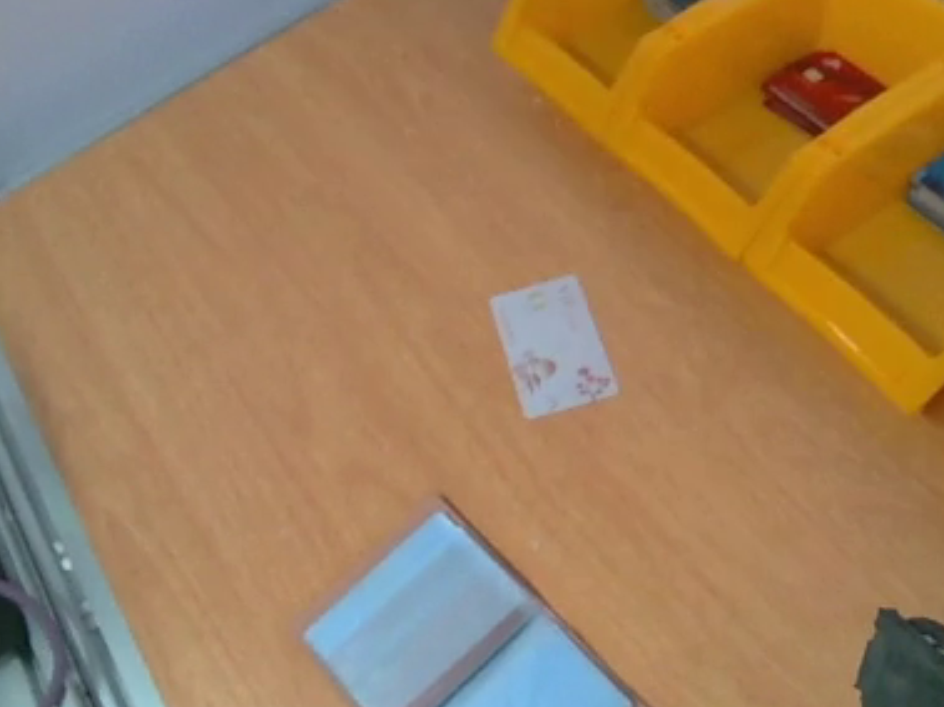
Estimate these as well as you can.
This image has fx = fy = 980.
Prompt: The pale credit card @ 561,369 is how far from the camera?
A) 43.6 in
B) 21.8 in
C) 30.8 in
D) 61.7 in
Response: B

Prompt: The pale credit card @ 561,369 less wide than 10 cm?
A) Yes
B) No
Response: A

